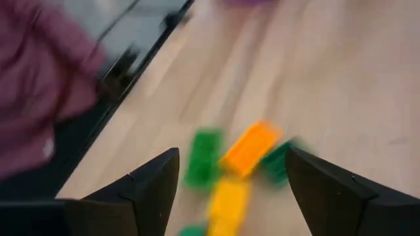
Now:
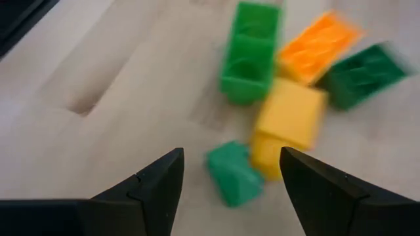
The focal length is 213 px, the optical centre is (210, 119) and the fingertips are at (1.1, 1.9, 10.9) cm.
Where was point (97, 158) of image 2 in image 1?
out of view
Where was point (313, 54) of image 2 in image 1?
[245, 155]
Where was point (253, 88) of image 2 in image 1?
[205, 187]
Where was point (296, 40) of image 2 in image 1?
[234, 147]
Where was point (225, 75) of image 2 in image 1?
[188, 179]
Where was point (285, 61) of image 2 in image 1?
[228, 162]
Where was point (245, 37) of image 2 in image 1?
[200, 151]
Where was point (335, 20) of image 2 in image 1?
[261, 128]
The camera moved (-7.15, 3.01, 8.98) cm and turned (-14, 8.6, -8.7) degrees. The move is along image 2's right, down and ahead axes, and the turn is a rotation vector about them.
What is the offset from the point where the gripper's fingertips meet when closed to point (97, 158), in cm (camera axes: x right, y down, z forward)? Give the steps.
In image 1: out of view, so can't triangulate
Estimated depth: about 14.9 cm
Right of the camera = (x - centre x) * depth / focal length = (97 - 210) * 14.9 / 213 = -7.9 cm
Down from the camera = (y - centre y) * depth / focal length = (158 - 119) * 14.9 / 213 = 2.7 cm
From the fingertips = (right, down, depth) - fingertips = (-7.9, 2.7, 14.9) - (1.1, 1.9, 10.9) = (-9.0, 0.8, 4.0) cm
Is that point where the fingertips would close? no
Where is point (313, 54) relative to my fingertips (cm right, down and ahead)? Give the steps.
In image 1: (245, 155)
Lens distortion: small
Without the rotation = (245, 155) rotated by (14, -8.6, 8.7) degrees = (211, 105)
Parallax in x = 211 - 313 = -102 px
Pixels from centre = 211 - 210 = 1 px
Depth = (focal length * move right - pixels from centre * move ahead) / parallax = (213 * (-7.15) - 1 * 8.98) / (-102) = (-1522.95 - 8.98) / (-102) = -1531.93 / (-102) = 15.0 cm
Right of the camera = (x - centre x) * depth / focal length = (313 - 210) * 15.0 / 213 = 7.3 cm
Down from the camera = (y - centre y) * depth / focal length = (54 - 119) * 15.0 / 213 = -4.6 cm
From the fingertips = (right, down, depth) - fingertips = (7.3, -4.6, 15.0) - (1.1, 1.9, 10.9) = (6.2, -6.5, 4.1) cm
Is that point where the fingertips would close? no
